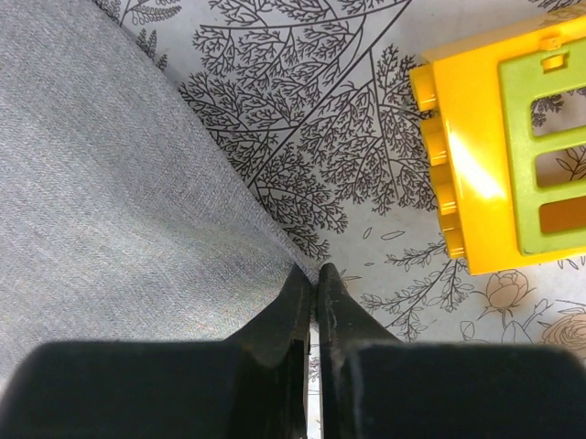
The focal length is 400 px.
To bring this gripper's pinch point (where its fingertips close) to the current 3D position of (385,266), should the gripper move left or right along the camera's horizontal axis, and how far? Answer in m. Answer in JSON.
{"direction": "right", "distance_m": 0.029}

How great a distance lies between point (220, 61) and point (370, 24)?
0.050 m

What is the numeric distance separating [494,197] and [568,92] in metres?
0.047

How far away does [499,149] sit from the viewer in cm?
9.9

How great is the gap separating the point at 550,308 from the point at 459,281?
0.040 meters

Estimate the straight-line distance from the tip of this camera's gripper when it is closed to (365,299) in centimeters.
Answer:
3.2

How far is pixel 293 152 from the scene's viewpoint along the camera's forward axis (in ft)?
0.472

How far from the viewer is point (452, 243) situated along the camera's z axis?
0.390 ft

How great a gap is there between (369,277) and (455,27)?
9.5 cm

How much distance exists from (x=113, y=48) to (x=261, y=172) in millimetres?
64

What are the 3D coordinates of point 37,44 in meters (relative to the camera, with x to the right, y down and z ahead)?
(-0.089, -0.061, 0.143)

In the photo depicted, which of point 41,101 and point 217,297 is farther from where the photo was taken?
point 217,297

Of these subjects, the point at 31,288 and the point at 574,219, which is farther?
the point at 31,288

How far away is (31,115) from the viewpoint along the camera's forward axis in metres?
0.157

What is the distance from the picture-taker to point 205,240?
6.61 inches

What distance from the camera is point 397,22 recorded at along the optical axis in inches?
4.69

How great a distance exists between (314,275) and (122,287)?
0.106m

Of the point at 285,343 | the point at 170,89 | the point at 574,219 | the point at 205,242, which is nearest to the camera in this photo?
the point at 285,343

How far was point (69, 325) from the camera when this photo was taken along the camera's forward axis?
0.681 ft

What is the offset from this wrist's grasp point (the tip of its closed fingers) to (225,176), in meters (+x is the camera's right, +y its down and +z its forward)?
(-0.034, -0.036, 0.001)

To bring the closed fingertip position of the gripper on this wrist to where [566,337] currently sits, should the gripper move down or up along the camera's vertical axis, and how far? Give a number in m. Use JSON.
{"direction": "down", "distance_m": 0.030}

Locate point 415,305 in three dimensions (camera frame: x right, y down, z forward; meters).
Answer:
(0.052, 0.036, 0.164)

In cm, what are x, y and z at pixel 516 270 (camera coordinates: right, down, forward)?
(8.7, 2.0, 14.8)

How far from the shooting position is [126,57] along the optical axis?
5.42 inches

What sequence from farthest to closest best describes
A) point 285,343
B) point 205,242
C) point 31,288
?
point 31,288, point 205,242, point 285,343

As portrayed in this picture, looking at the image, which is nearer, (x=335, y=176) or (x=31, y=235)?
(x=335, y=176)

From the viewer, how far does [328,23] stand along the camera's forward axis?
0.403 feet
